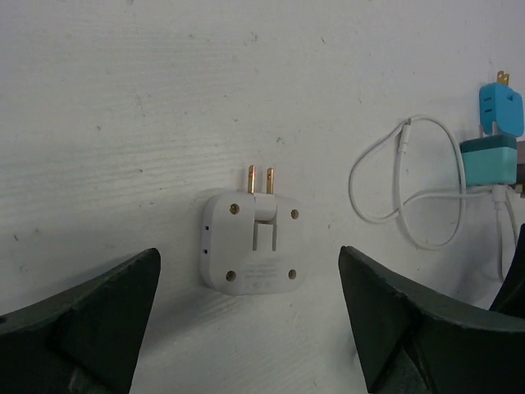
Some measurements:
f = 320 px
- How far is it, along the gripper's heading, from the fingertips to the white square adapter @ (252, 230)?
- approx. 1.0 in
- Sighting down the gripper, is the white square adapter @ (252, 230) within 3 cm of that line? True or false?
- true
